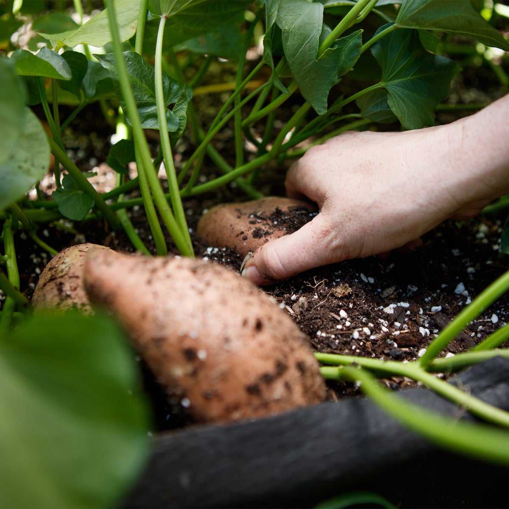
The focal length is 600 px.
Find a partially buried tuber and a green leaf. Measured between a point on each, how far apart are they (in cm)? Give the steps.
Partially buried tuber: pixel (207, 335), depth ≈ 32.2 cm
Green leaf: pixel (412, 76), depth ≈ 45.5 cm
Difference in the image plane ≈ 23.1 cm
Depth difference = 45.5 - 32.2 = 13.3 cm
Total distance = √(difference in the image plane² + depth difference²) = √(23.1² + 13.3²) = 26.7 cm
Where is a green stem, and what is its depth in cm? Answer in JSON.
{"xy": [167, 143], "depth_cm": 39.4}
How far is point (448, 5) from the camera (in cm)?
40.9
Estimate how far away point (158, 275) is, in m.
0.335
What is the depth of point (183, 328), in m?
0.321
